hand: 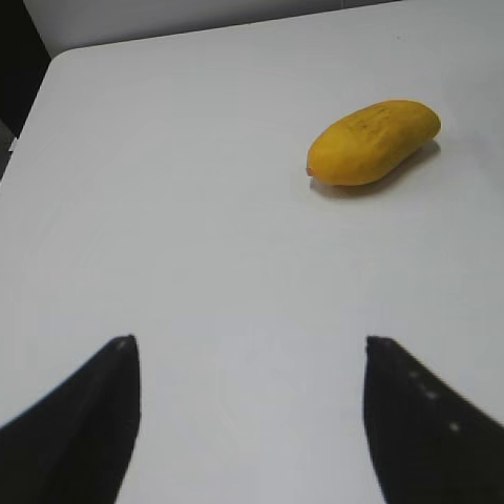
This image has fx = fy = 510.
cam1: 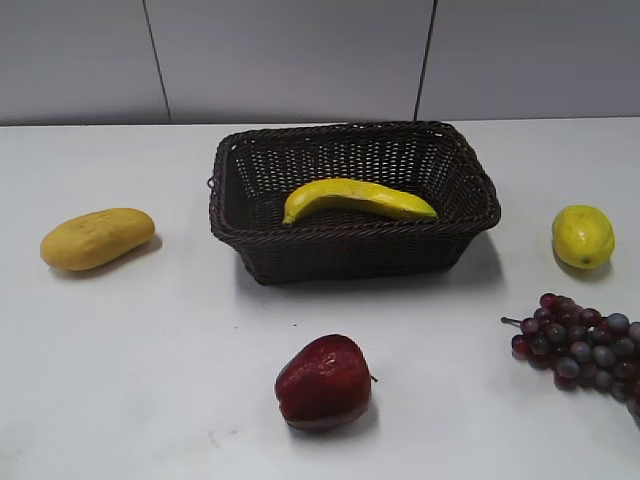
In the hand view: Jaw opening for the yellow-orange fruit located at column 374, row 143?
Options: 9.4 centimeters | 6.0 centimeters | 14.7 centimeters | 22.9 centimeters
6.0 centimeters
